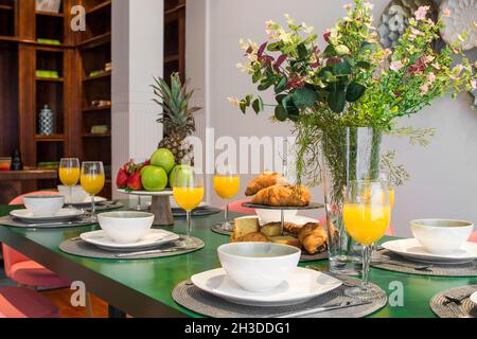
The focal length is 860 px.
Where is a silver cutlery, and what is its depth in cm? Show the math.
Position in the image: (323, 308)
Edges: (272, 317), (370, 301)
Span in pixels = sqrt((370 - 272)**2 + (317 - 301)**2) = 99 px
Actual span ~ 17.4 cm
Distance from the camera = focal length * actual span / span in pixels = 860 * 17.4 / 99 = 151.2 cm
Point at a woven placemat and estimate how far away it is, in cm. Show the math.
Position in the image: (254, 311)
Edges: (174, 299), (384, 305)
Span in pixels = sqrt((384 - 174)**2 + (305 - 299)**2) = 210 px
Actual span ~ 37.1 cm
Distance from the camera = focal length * actual span / span in pixels = 860 * 37.1 / 210 = 151.9 cm
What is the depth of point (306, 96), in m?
1.76
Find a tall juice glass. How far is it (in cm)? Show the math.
Position in the image: (366, 226)
Edges: (365, 299), (367, 181)
Span in pixels = sqrt((367 - 365)**2 + (299 - 181)**2) = 118 px
Actual span ~ 22.2 cm
Distance from the camera = focal length * actual span / span in pixels = 860 * 22.2 / 118 = 161.8 cm
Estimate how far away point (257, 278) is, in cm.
150.1
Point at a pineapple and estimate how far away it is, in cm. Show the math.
Position in the image: (176, 118)
Edges: (171, 75), (183, 163)
Span in pixels = sqrt((183 - 171)**2 + (163 - 75)**2) = 89 px
Actual span ~ 28.0 cm
Distance from the camera = focal length * actual span / span in pixels = 860 * 28.0 / 89 = 270.6 cm
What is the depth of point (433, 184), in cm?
371.0
